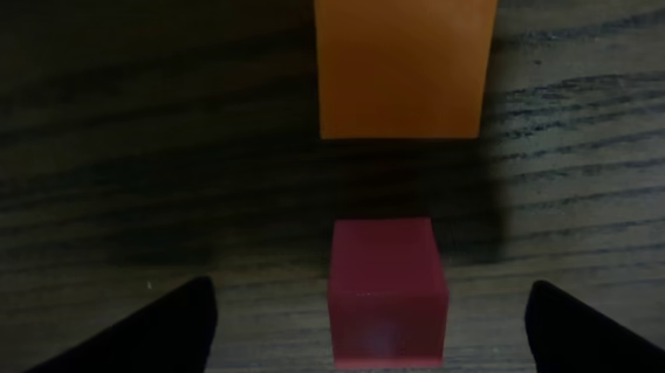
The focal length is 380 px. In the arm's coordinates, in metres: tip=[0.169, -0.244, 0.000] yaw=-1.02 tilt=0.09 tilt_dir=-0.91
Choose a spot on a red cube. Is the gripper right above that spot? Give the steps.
Red cube: at (386, 291)
Where the gripper would land: (367, 303)
Offset right in the picture ≈ 0.004 m
Offset up in the picture ≈ 0.016 m
Picture right, in the arm's axes = (cos(yaw), sin(yaw)) = (cos(-1.02), sin(-1.02)) = (0.523, -0.852)
Picture up, in the arm's axes = (-sin(yaw), cos(yaw)) = (0.852, 0.523)
Move = offset right × picture right + offset up × picture up = 0.004 × (0.523, -0.852) + 0.016 × (0.852, 0.523) = (0.016, 0.005) m
Target = tip + move = (0.169, -0.244) + (0.016, 0.005) = (0.185, -0.239) m
Distance to move = √(0.016² + 0.005²) = 0.017 m
Lined up (within 0.02 m)? 0.017 < 0.02, so yes
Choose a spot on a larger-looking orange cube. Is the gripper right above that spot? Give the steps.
Larger-looking orange cube: at (403, 48)
Where the gripper would land: (367, 303)
Offset right in the picture ≈ 0.006 m
Offset up in the picture ≈ 0.065 m
Picture right, in the arm's axes = (cos(yaw), sin(yaw)) = (cos(-1.02), sin(-1.02)) = (0.523, -0.852)
Picture up, in the arm's axes = (-sin(yaw), cos(yaw)) = (0.852, 0.523)
Move = offset right × picture right + offset up × picture up = 0.006 × (0.523, -0.852) + 0.065 × (0.852, 0.523) = (0.059, 0.029) m
Target = tip + move = (0.169, -0.244) + (0.059, 0.029) = (0.228, -0.215) m
Distance to move = √(0.059² + 0.029²) = 0.066 m
Lined up (within 0.02 m)? 0.066 ≥ 0.02, so no
